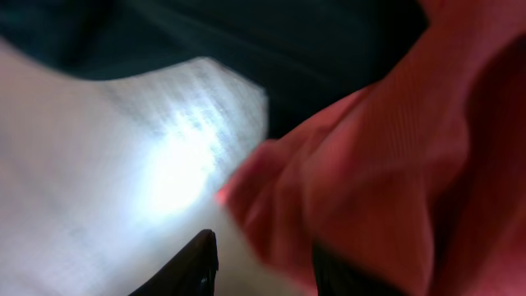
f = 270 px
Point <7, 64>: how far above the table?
0 millimetres
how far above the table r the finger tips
16 millimetres
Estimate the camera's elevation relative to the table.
94 millimetres
